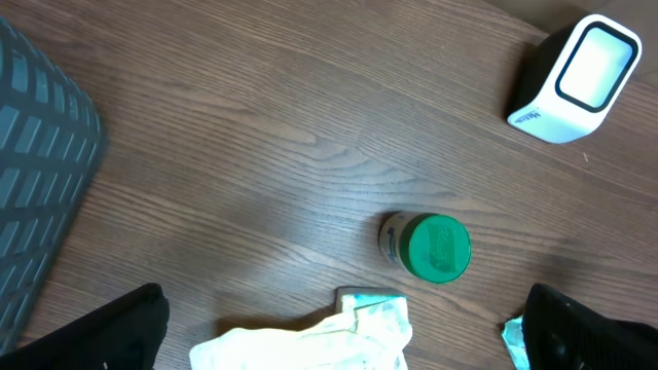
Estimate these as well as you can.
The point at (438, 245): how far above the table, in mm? 85 millimetres
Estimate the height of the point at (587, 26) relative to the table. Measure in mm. 86 millimetres
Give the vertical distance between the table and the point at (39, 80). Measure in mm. 146 millimetres
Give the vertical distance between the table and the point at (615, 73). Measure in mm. 80 millimetres
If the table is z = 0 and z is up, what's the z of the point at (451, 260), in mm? 85 millimetres
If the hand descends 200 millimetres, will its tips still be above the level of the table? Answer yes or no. Yes
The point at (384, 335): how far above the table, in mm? 39 millimetres
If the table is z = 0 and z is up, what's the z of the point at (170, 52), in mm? 0 millimetres
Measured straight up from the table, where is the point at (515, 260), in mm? 0 millimetres
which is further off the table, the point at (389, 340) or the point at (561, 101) The point at (561, 101)
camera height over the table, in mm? 375 millimetres
